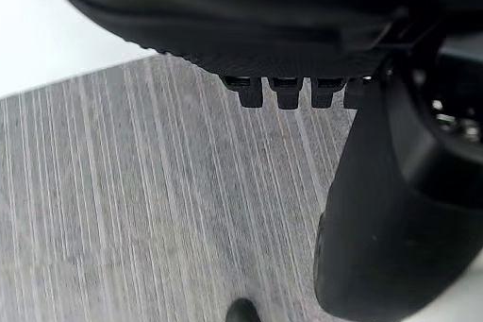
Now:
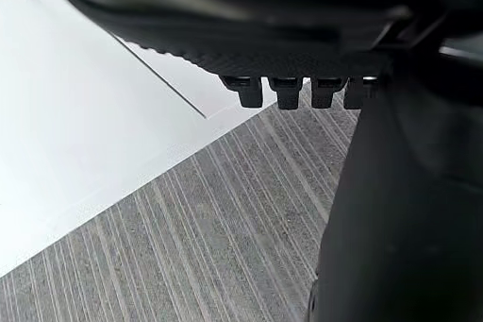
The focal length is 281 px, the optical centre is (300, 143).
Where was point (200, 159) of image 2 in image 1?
hidden
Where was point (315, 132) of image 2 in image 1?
hidden
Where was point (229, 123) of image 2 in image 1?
hidden
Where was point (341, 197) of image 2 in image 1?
on the gripper
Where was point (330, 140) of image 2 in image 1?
hidden
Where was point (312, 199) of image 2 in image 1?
[300, 126]
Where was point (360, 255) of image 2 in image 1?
on the gripper
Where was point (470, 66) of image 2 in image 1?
on the gripper
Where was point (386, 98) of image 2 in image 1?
on the gripper
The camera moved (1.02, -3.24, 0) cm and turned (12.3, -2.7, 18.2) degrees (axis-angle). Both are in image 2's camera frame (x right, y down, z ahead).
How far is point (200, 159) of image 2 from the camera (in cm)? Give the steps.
Same point in image 1: hidden, so can't triangulate
Depth: about 68.5 cm
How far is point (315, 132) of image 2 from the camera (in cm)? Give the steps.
Same point in image 1: hidden, so can't triangulate
Depth: about 64.9 cm
